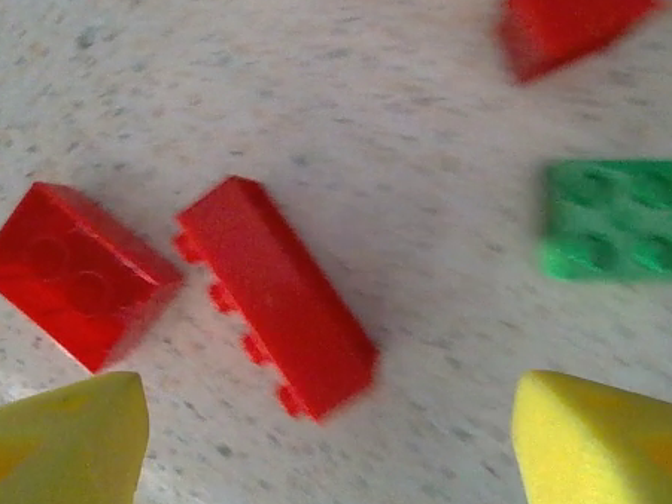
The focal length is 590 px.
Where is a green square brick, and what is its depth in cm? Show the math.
Pixel: (616, 216)
Edge pixels: (614, 160), (614, 281)
Span in pixels = 281 − 160 = 121 px
Real span ≈ 3.1 cm
Depth = focal length × real span / span in pixels = 590 × 3.1 / 121 = 15.1 cm
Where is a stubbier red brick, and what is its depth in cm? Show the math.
Pixel: (76, 272)
Edge pixels: (9, 216), (144, 329)
Span in pixels = √((144 − 9)² + (329 − 216)²) = 176 px
Real span ≈ 5.0 cm
Depth = focal length × real span / span in pixels = 590 × 5.0 / 176 = 16.8 cm
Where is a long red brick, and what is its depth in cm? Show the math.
Pixel: (276, 297)
Edge pixels: (205, 194), (346, 401)
Span in pixels = √((346 − 205)² + (401 − 194)²) = 250 px
Real span ≈ 6.3 cm
Depth = focal length × real span / span in pixels = 590 × 6.3 / 250 = 14.9 cm
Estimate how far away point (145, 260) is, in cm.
16.7
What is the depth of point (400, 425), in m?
0.170
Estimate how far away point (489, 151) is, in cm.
17.2
